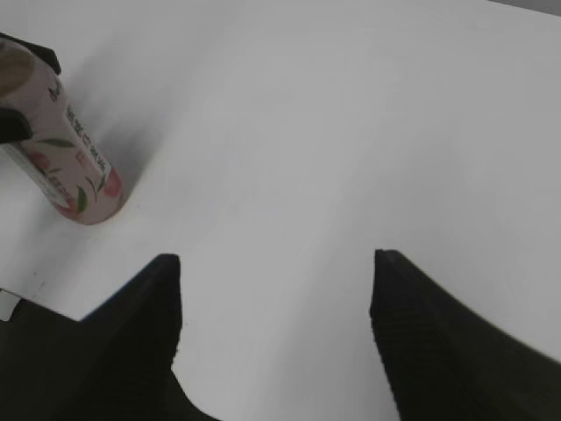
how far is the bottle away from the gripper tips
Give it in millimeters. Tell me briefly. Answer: 272 millimeters in a straight line.
